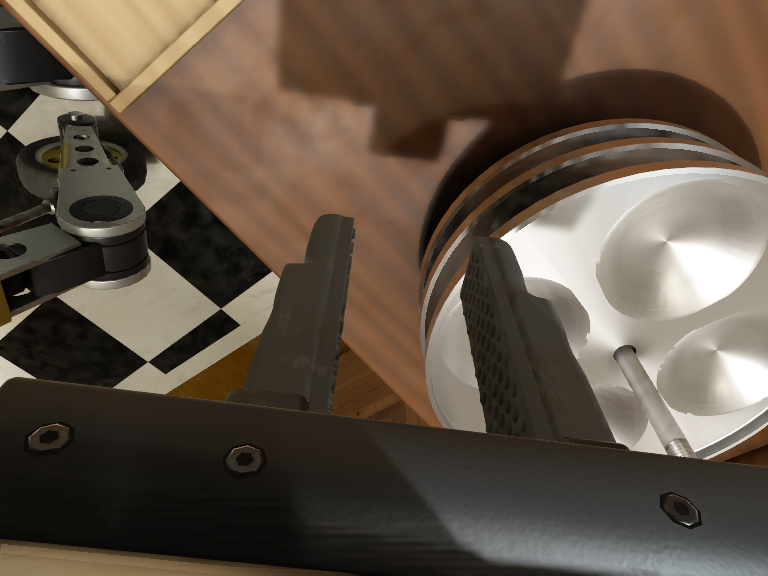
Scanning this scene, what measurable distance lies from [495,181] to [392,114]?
0.193 ft

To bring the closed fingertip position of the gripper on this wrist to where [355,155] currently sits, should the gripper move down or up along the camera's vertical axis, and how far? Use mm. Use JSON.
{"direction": "up", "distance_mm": 56}

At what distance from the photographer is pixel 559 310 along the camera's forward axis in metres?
0.220

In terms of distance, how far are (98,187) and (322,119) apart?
0.580 metres

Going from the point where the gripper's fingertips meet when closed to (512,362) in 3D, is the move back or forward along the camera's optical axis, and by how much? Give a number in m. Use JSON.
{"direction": "back", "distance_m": 0.049}

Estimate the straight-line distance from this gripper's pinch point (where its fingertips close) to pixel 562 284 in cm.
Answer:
8.2

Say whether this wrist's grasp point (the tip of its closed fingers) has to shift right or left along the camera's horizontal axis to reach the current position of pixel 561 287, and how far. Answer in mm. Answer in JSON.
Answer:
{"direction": "right", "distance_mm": 62}

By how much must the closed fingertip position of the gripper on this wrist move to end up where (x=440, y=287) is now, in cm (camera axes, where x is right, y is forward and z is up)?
(1.8, 8.4, -0.9)

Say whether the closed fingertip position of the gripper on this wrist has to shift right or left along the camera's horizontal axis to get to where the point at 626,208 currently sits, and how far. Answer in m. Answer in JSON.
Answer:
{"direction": "right", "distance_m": 0.078}

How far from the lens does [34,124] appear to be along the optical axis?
3.428 ft

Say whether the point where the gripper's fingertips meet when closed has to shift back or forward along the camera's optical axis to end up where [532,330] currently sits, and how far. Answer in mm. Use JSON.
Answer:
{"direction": "back", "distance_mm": 41}

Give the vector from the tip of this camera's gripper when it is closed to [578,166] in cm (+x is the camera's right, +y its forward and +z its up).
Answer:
(6.8, 5.2, 3.8)

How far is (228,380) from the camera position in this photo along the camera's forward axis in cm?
144.2

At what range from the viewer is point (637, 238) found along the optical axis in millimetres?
206

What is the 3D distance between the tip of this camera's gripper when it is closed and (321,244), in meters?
0.032

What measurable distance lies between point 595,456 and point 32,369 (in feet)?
5.448

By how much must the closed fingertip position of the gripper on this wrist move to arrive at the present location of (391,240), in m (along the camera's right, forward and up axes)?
(-0.003, 0.136, 0.017)

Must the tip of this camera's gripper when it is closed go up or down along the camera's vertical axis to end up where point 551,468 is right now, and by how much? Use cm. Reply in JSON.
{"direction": "down", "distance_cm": 3.1}

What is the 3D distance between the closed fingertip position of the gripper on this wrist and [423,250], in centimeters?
14.1

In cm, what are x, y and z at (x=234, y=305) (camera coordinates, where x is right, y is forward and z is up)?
(-36.5, 130.0, -4.3)
